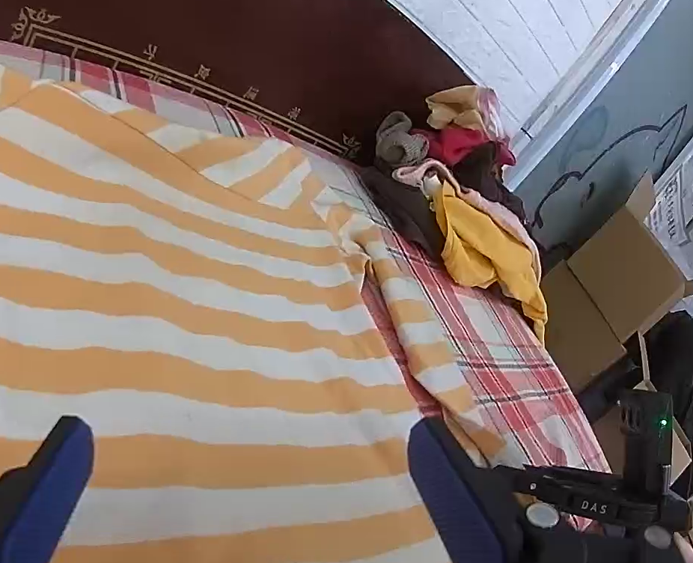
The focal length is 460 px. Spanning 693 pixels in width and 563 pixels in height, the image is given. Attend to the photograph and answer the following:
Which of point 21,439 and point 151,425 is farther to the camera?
point 151,425

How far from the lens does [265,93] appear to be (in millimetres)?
570

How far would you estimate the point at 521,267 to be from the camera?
0.729 m

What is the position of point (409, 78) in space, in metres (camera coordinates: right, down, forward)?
(0.110, -0.317, 0.672)

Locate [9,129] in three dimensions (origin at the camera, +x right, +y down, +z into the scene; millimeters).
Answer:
(-208, -103, 224)

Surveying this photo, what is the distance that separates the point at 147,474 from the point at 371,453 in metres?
0.153

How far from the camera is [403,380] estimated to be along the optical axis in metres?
0.374

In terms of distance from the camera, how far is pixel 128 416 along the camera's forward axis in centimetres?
18.7

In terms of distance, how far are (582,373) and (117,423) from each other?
154.4 cm

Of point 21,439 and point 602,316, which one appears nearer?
point 21,439

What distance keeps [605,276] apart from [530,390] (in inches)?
42.17

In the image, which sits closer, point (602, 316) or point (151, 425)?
point (151, 425)

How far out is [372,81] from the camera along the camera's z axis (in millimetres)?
643

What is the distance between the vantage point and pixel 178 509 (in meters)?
0.171

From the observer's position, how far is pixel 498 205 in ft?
2.284

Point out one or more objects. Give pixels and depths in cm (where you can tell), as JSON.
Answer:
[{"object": "grey-green panel", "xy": [664, 78]}, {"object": "striped sweater", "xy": [147, 355], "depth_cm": 21.9}]

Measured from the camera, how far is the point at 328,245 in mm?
426

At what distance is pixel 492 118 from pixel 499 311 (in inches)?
11.91
